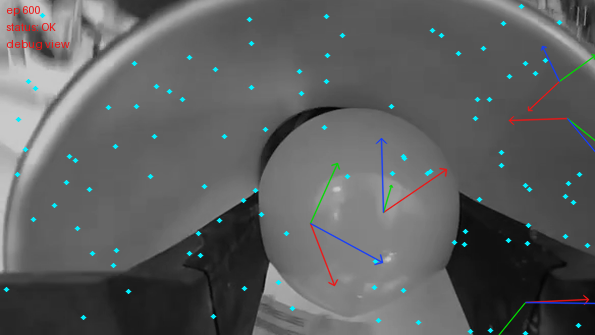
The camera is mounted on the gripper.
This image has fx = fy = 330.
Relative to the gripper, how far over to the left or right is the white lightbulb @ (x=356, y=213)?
Left 0.4 cm

